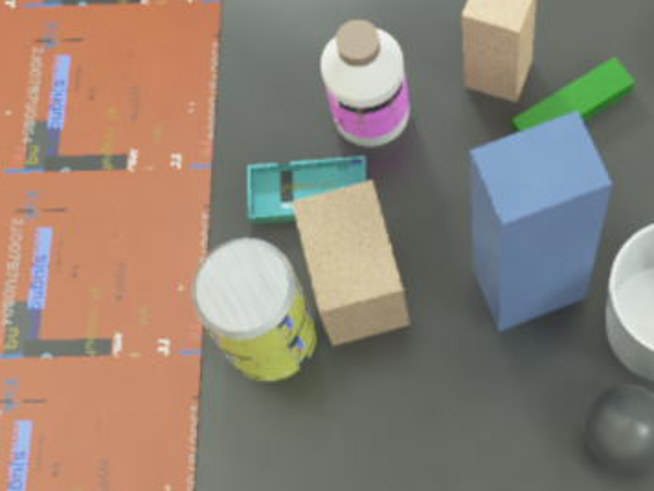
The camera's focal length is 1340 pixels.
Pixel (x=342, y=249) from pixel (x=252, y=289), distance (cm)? 7
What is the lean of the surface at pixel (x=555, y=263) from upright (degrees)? 0
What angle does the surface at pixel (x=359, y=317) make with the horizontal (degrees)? 90
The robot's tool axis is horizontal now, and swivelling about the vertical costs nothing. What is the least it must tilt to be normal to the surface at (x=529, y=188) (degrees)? 90
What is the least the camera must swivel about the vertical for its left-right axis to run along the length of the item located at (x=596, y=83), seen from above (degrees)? 31
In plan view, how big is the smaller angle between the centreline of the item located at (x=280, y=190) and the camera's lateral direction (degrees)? 2
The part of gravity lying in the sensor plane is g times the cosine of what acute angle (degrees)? 70
